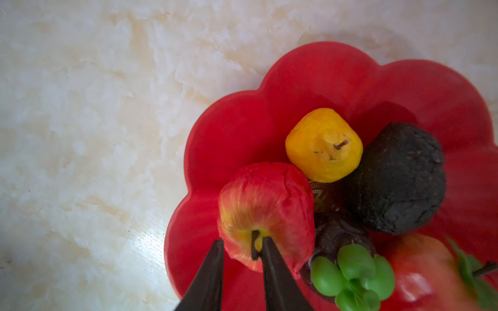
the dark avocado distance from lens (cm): 11.6
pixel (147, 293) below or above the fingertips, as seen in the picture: below
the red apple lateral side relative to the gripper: right
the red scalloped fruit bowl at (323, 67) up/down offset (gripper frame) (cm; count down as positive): -8.1
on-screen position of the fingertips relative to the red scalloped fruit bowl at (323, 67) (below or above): below
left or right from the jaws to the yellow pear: right
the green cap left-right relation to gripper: right
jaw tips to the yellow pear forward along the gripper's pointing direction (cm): 4.7
